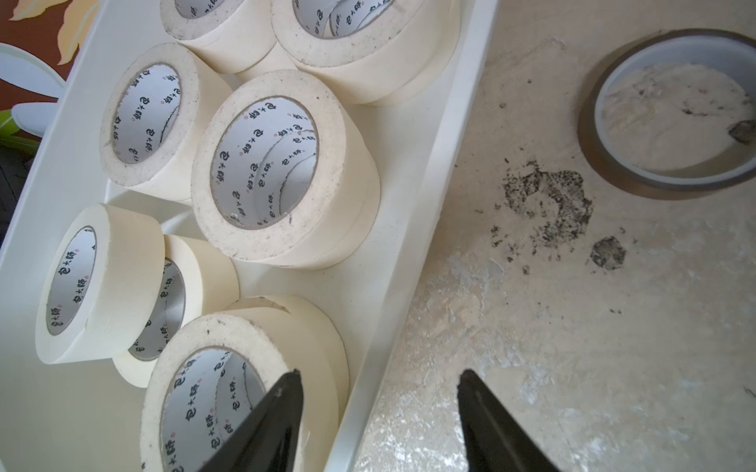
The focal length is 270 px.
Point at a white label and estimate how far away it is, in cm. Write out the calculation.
Location: (148, 107)
Edges: (125, 162), (167, 65)
Apparent span = sqrt((167 - 125)^2 + (162 - 65)^2) = 106 px
Real span ≈ 8.2 cm
Distance = focal length * real span / apparent span = 270 * 8.2 / 106 = 20.9 cm
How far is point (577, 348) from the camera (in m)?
0.159
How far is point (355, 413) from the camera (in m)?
0.107
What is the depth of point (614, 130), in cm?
17.1
